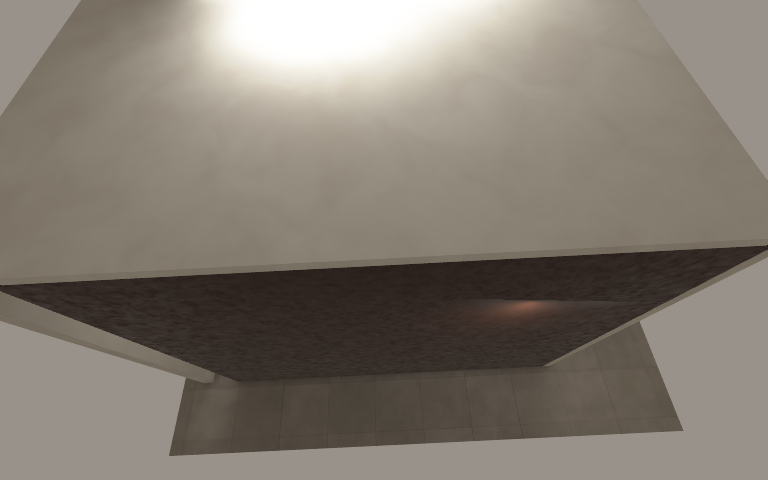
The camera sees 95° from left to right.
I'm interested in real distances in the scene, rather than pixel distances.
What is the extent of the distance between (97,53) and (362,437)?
3087 mm

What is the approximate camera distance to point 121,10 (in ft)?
6.554

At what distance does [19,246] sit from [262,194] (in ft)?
2.792

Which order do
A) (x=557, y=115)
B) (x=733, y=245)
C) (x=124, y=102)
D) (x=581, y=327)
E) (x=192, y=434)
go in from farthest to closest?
(x=192, y=434) > (x=581, y=327) > (x=124, y=102) > (x=557, y=115) > (x=733, y=245)

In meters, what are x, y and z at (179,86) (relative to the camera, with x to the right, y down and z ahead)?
(-0.948, -0.711, 1.656)

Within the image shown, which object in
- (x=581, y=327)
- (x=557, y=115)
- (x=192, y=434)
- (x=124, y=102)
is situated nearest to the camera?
(x=557, y=115)

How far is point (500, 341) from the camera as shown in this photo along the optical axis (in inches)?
89.77

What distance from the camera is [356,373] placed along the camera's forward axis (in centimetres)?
308.8

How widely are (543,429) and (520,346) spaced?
3.431ft

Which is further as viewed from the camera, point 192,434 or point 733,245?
point 192,434

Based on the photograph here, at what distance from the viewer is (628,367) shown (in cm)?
315.2

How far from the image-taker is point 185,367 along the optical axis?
2.779 metres

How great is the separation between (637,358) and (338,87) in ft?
11.170

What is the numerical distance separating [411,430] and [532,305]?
1.870m

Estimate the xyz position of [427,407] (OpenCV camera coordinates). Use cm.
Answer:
(37.1, 142.7, 304.5)

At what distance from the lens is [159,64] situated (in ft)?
5.720

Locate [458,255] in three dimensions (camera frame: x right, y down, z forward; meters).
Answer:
(0.247, 0.051, 1.185)

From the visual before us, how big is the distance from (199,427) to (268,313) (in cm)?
215.4

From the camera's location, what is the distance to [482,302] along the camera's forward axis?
5.274 feet

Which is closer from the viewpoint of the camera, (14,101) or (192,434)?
(14,101)

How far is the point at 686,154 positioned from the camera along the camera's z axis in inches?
53.71

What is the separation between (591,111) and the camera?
4.899ft

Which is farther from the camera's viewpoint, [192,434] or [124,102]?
[192,434]
